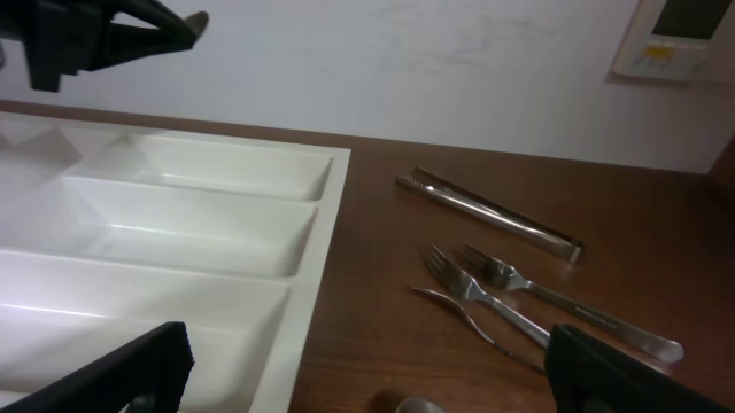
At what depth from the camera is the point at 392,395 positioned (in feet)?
0.807

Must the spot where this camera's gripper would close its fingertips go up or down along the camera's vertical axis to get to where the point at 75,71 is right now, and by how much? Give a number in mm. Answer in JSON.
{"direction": "up", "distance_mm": 120}

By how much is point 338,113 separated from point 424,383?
1.455ft

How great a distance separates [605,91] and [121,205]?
0.651 m

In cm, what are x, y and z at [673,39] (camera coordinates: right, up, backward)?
(42.3, 22.6, -50.4)

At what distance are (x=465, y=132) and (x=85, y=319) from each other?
0.536 metres

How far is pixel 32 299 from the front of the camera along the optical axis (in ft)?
0.887

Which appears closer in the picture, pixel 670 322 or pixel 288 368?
pixel 288 368

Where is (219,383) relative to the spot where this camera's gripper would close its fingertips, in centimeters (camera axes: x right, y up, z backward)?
(-9.3, -8.1, -14.4)

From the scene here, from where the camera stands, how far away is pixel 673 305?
13.45 inches

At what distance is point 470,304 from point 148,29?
1.112 feet

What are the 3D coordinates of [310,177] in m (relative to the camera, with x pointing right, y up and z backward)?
(-0.063, 0.033, -0.439)

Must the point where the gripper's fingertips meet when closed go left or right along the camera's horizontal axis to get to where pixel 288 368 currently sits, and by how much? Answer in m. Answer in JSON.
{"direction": "left", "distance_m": 0.040}

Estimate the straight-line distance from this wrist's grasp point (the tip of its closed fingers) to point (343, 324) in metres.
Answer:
0.206

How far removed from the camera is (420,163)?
551 millimetres

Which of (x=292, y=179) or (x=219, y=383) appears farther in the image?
(x=292, y=179)

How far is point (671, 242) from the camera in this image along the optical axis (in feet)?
1.415

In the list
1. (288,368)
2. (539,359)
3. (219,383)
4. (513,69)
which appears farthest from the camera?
(513,69)

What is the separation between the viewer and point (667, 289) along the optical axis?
1.181 feet

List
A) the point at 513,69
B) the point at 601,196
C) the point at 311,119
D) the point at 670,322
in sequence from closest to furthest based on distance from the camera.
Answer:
the point at 670,322
the point at 601,196
the point at 513,69
the point at 311,119

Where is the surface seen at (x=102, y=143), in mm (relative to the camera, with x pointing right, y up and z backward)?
(-305, 72, -431)

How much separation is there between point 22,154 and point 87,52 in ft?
0.797

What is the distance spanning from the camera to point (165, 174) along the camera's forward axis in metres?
0.445

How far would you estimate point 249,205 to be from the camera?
0.344 m

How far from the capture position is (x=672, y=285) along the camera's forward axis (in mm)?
367

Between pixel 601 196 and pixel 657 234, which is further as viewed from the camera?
pixel 601 196

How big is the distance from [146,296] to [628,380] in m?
0.284
